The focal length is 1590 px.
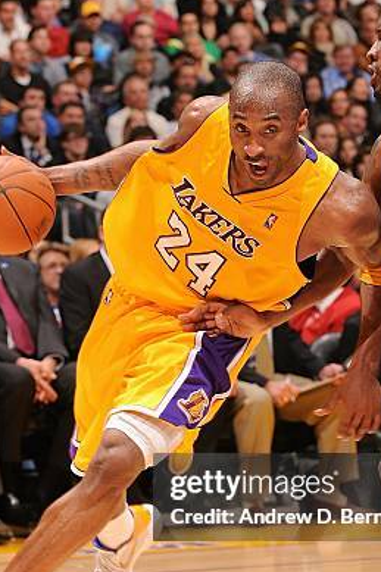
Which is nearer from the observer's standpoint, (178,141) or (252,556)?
(178,141)

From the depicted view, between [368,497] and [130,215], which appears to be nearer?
[130,215]

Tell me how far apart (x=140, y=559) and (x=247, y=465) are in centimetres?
178

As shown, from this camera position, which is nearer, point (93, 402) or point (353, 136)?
point (93, 402)

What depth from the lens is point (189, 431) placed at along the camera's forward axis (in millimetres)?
5439

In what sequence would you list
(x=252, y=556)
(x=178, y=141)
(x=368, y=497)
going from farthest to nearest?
1. (x=368, y=497)
2. (x=252, y=556)
3. (x=178, y=141)

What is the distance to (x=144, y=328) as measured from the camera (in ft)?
18.1

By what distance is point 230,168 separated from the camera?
5.38 metres

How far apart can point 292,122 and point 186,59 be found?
9.74 m

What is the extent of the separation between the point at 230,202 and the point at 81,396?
91 centimetres

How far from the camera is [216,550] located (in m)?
8.64

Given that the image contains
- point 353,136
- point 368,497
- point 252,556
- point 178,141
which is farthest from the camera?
point 353,136

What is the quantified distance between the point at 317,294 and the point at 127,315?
0.72 meters

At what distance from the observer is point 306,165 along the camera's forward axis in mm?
5364

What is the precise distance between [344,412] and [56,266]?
490cm

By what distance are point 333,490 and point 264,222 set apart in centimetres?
510

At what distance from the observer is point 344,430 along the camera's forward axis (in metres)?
5.63

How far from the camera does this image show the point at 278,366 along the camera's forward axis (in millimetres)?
10353

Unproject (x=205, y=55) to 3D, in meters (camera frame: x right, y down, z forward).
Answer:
(0.15, -2.28, 15.86)

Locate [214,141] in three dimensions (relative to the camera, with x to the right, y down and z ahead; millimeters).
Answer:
(80, -488, 5425)

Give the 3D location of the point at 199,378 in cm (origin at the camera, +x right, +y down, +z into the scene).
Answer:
(3, 31, 540)

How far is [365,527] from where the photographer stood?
31.9 feet

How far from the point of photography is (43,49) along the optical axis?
47.8ft
